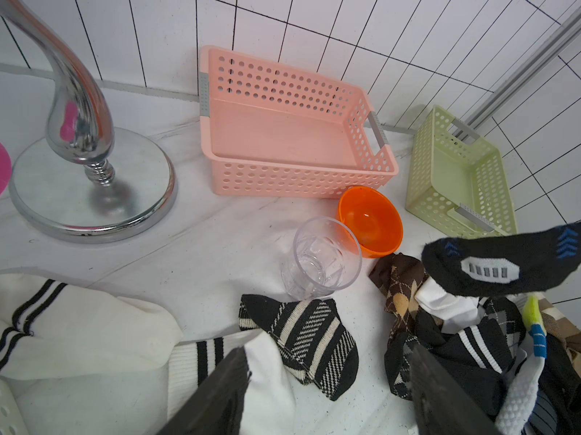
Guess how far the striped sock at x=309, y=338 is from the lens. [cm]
27.9
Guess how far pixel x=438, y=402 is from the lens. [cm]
6.5
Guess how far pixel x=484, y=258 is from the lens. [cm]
21.1
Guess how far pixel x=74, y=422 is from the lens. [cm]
22.4
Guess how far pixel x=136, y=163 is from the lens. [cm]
32.4
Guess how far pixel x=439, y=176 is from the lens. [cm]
55.3
